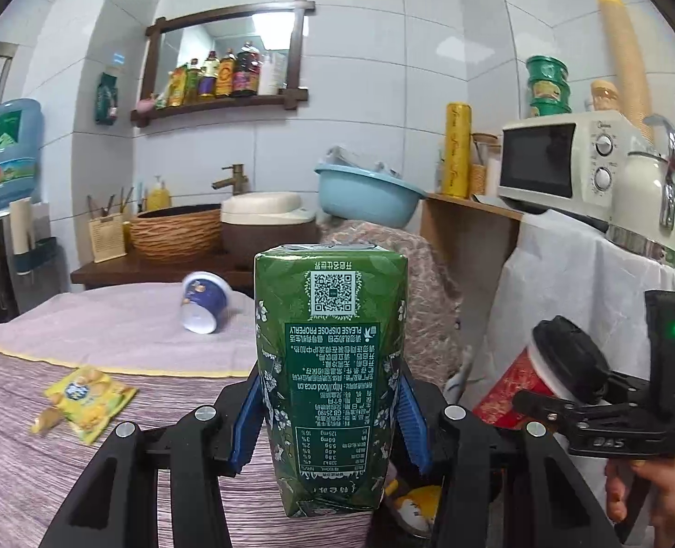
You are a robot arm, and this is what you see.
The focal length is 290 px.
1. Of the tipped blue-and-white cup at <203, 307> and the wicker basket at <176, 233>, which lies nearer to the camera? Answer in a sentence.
The tipped blue-and-white cup sits closer.
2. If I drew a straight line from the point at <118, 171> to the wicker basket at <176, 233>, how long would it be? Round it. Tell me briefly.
About 59 centimeters.
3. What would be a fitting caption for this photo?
A gripper grasps a green carton in a cluttered tiled room.
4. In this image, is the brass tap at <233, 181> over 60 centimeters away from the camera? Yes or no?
Yes
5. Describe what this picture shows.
A black gripper holds a green carton with printed text and a QR code in a tiled room with a cloth-covered table, a wall mirror, a basin and a microwave.
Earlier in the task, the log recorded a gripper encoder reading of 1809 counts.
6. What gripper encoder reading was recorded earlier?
1809 counts
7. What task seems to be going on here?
A gripper is holding up a packaged item, perhaps while clearing the table.
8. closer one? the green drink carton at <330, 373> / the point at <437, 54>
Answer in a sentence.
It's the green drink carton at <330, 373>.
